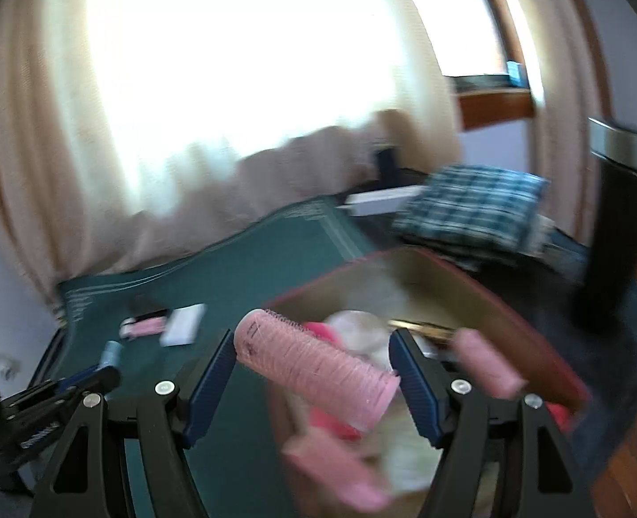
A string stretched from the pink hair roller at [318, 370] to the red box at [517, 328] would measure 15.6 centimeters.
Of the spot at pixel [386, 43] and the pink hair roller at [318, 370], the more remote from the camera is the spot at pixel [386, 43].
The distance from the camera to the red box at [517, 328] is 15.4 centimeters.
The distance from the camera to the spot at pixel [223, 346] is 9.9 centimeters.
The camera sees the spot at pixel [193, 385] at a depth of 7.3 centimeters.
